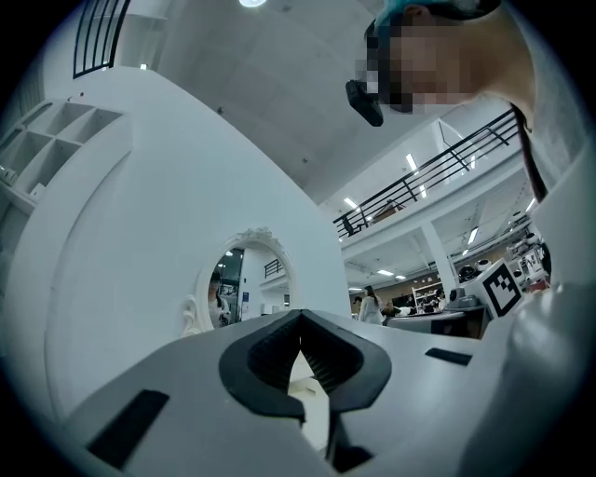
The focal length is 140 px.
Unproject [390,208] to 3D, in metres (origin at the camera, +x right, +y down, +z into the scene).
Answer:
(2.307, -0.802, 3.141)

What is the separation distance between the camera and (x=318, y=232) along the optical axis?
1294 millimetres

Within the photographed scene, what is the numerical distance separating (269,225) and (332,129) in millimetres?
4249

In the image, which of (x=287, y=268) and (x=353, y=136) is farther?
(x=353, y=136)

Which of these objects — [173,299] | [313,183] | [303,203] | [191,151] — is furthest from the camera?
[313,183]

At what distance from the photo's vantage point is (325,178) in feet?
15.90

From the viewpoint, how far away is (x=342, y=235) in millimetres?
4035

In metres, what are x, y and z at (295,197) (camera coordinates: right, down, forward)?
(-0.034, -0.408, 1.298)

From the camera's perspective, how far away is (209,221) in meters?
0.67

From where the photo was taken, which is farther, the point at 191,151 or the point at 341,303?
the point at 341,303

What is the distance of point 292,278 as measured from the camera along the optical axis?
2.753 ft

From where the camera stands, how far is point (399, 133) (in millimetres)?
3108

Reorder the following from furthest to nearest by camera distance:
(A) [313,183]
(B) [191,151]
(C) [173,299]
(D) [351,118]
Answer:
(A) [313,183], (D) [351,118], (B) [191,151], (C) [173,299]

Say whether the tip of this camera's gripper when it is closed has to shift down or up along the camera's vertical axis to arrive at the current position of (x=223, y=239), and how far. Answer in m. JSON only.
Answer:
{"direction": "up", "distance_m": 0.053}

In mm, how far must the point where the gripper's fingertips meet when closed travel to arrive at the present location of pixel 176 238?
711

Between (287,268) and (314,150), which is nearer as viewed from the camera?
(287,268)

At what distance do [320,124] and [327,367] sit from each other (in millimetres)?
4839

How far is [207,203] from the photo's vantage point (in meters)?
0.69

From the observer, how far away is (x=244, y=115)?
10.416ft

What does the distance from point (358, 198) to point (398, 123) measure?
298.0 cm

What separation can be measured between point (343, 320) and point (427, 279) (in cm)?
799.5

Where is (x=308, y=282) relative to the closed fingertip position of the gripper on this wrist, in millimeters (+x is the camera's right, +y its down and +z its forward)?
(54, 232, 798)

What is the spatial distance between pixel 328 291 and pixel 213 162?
1265mm

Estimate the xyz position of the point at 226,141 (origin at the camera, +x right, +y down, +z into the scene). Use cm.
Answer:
(-64.1, -87.5, 101.0)

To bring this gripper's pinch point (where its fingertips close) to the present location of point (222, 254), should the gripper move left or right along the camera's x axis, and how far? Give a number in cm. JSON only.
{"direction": "left", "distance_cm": 38.2}

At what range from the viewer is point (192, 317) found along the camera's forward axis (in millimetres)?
429

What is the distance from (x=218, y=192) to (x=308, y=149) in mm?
4274
